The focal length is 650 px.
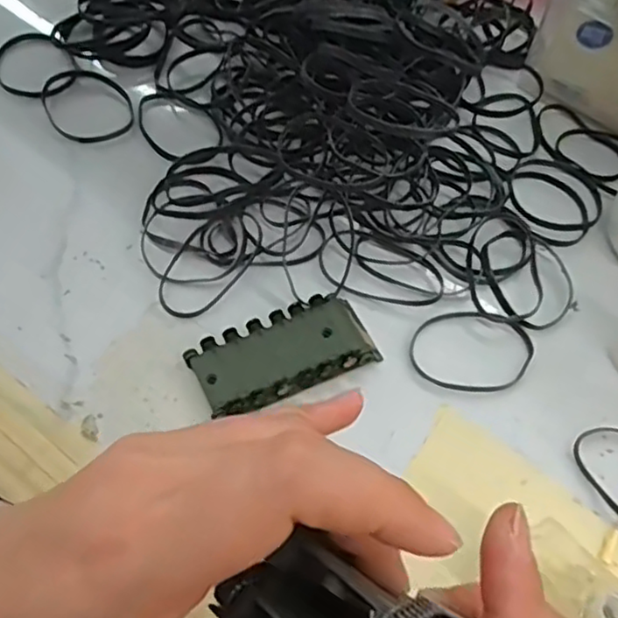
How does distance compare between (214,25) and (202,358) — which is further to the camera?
(214,25)

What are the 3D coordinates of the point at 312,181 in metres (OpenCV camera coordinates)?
(0.002, -0.073, 0.383)

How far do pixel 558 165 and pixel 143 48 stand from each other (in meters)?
0.298

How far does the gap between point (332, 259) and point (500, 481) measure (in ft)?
0.505

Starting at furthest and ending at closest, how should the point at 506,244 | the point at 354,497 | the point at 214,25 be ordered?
the point at 214,25 → the point at 506,244 → the point at 354,497

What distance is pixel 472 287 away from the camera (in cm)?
37.5

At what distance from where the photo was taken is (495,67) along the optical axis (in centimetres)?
48.3

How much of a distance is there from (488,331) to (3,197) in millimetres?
297

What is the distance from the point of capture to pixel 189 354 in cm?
33.3

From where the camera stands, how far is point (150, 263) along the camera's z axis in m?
0.371

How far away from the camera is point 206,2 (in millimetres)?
483

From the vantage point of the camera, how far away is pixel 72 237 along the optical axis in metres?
0.378

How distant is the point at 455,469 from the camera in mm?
324

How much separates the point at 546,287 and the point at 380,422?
13.4 centimetres

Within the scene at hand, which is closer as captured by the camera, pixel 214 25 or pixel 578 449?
pixel 578 449

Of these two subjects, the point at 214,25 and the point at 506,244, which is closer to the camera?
the point at 506,244

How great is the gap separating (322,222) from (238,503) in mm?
281

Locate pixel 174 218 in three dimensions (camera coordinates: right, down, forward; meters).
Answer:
(-0.079, -0.053, 0.381)

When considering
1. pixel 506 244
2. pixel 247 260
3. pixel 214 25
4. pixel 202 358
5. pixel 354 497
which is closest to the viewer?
pixel 354 497

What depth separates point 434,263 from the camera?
1.261 feet

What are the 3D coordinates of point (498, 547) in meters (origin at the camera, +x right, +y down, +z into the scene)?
(0.044, 0.056, 0.151)

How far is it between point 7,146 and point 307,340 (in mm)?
238

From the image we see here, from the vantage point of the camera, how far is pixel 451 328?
0.365m
